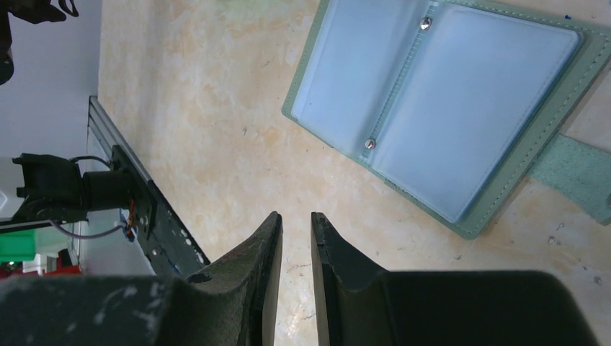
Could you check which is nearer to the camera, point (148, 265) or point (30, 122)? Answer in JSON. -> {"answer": "point (148, 265)"}
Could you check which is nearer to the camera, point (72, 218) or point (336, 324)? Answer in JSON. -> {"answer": "point (336, 324)"}
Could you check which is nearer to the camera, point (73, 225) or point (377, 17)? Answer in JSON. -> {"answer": "point (377, 17)"}
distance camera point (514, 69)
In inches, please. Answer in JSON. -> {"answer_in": 5.6}
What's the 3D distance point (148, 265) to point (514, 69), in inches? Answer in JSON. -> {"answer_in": 20.7}
